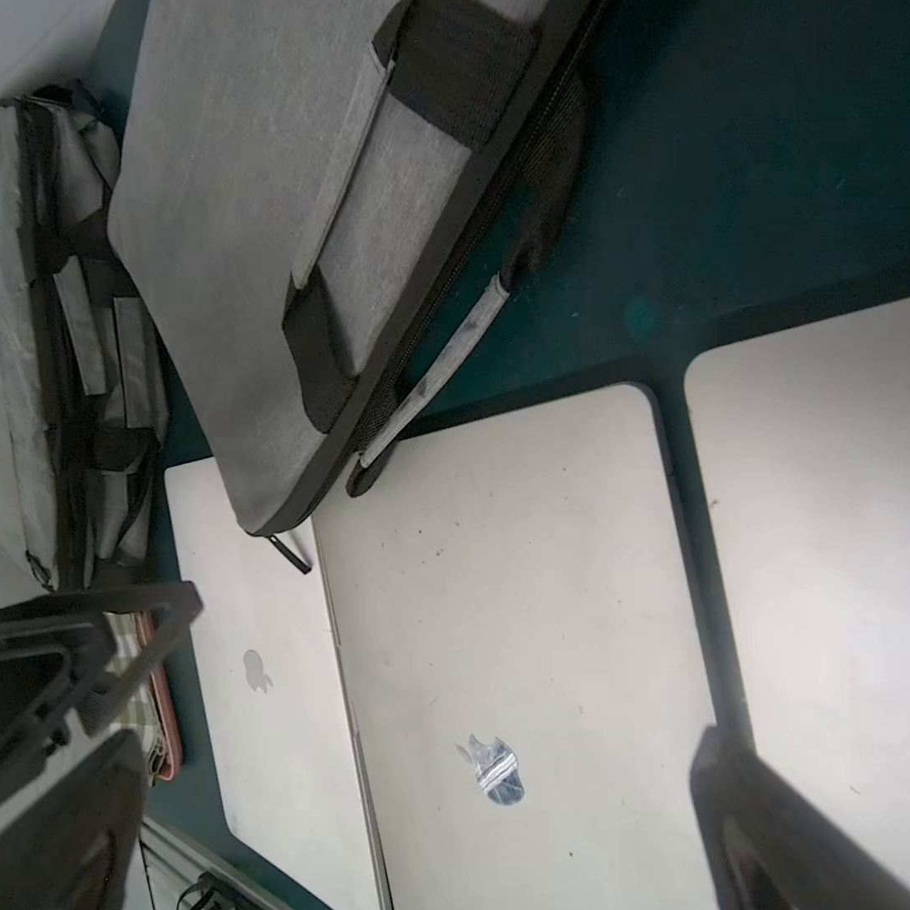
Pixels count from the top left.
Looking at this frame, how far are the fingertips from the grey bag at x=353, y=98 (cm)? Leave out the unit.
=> 23.8
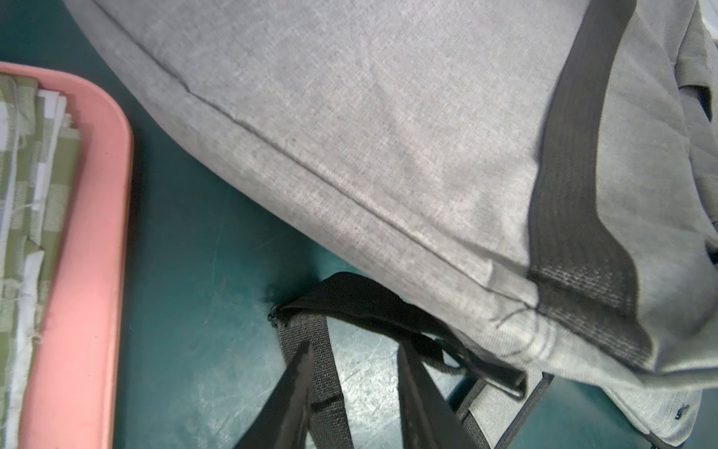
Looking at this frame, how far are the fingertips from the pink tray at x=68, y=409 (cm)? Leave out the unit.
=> 15.7
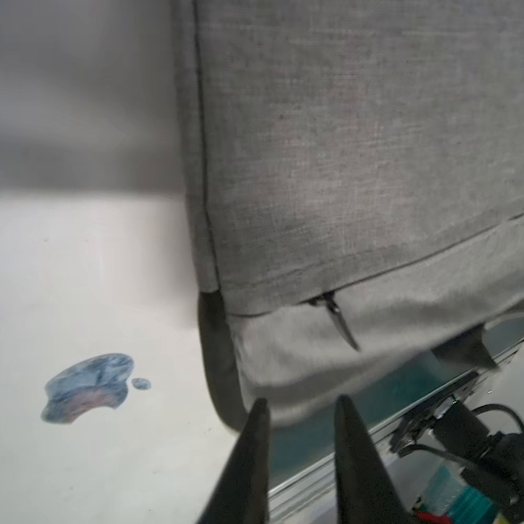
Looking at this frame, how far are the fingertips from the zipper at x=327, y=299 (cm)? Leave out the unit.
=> 4.7
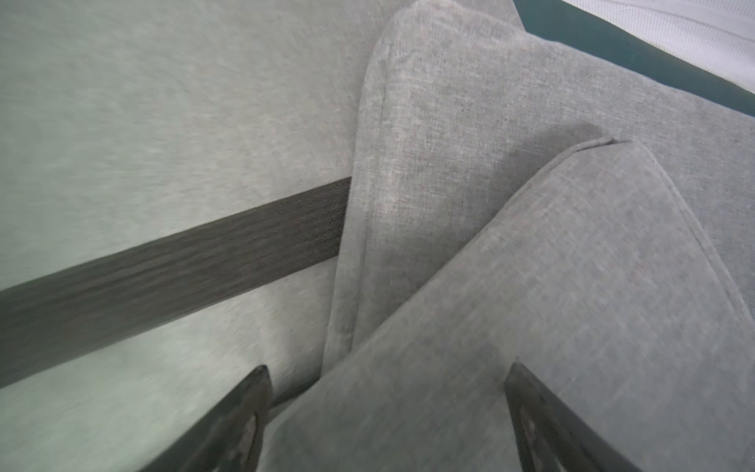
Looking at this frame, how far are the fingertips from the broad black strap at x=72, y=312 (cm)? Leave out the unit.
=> 13.5
